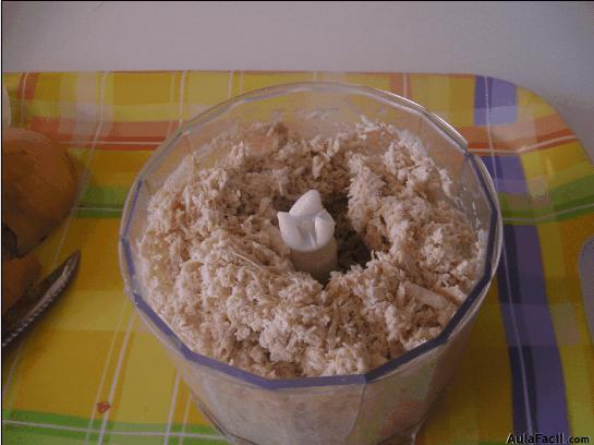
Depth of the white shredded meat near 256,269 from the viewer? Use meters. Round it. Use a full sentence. The distance between the lens and the white shredded meat near 256,269 is 0.34 m.
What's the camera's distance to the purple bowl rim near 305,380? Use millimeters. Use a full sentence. In camera coordinates, the purple bowl rim near 305,380 has a depth of 316 mm.
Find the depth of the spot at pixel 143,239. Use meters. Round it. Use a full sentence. Along the camera's viewing axis, the spot at pixel 143,239 is 0.37 m out.
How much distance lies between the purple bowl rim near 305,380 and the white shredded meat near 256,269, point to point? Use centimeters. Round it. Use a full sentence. The segment joining the purple bowl rim near 305,380 and the white shredded meat near 256,269 has a length of 4 cm.
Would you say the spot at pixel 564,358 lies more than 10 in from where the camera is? Yes.
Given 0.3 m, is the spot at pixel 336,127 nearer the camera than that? No.
